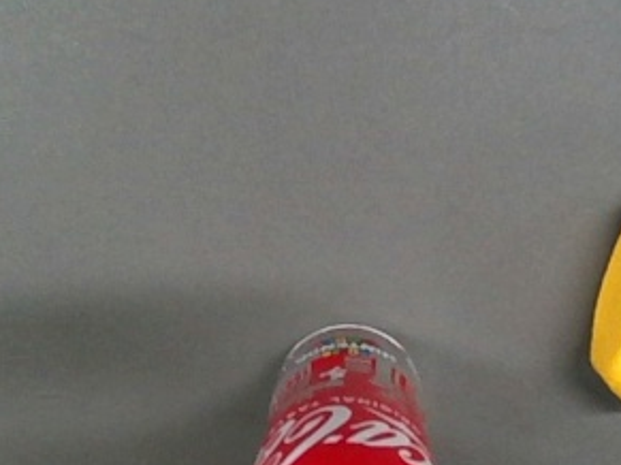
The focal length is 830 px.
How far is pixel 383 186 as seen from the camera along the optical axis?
28.3 centimetres

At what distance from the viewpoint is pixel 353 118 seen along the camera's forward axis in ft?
0.920

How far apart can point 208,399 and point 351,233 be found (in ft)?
0.264

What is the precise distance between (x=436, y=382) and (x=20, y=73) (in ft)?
0.578

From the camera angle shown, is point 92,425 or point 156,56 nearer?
point 156,56

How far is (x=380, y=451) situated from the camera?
18.8 centimetres

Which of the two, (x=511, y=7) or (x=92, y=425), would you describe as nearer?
(x=511, y=7)

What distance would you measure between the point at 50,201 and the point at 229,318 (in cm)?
7.3

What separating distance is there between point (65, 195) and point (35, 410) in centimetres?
8.1

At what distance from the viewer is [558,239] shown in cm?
28.3

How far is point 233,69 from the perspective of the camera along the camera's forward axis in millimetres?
280

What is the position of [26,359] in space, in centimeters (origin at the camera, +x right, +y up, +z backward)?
(-10.2, -4.6, -29.9)

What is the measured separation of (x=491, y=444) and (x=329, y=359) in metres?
0.083

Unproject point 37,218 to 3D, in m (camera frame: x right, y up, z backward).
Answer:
(-0.093, 0.004, -0.291)

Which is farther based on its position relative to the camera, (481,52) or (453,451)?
(453,451)

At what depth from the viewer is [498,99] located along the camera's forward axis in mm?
277

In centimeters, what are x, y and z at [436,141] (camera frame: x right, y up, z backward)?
(4.3, 3.0, -28.0)

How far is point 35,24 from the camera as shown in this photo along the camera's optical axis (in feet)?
0.923

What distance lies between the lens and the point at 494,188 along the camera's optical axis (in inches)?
11.09

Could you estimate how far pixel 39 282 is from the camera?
0.295m

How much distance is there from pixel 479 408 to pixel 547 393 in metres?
0.026
